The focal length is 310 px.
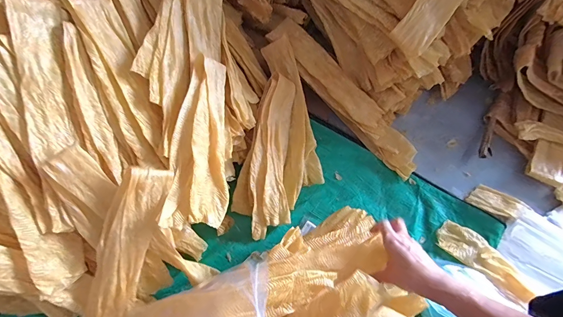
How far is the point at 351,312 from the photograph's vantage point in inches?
16.98

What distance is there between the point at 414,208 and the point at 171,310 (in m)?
0.537

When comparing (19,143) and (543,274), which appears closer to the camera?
(19,143)

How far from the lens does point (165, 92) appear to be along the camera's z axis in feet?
1.842

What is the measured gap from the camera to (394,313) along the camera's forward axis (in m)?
0.481

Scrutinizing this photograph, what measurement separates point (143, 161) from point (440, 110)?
0.713 meters

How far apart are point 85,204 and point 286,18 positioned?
0.584m

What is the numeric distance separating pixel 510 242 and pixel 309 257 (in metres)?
0.476

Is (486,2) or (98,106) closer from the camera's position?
(98,106)

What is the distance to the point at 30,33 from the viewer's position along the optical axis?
511mm

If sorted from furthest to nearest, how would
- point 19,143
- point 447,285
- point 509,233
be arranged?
point 509,233, point 19,143, point 447,285

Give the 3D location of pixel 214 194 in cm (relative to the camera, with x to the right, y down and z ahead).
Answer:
(-12.2, 6.5, 55.9)

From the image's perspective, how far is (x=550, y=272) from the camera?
0.632 meters

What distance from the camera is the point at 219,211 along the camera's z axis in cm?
55.9

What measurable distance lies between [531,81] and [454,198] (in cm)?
33.4

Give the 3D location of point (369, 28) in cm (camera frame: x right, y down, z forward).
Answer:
(18.8, -27.6, 64.8)

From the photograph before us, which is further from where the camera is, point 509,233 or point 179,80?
point 509,233

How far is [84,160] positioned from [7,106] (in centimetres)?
13.9

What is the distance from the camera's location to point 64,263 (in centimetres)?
51.9

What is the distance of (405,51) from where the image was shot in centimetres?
60.4

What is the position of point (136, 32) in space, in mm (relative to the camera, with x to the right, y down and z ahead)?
(-277, -242, 596)

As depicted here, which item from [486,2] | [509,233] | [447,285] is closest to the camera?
[447,285]

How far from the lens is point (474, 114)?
77.5 centimetres
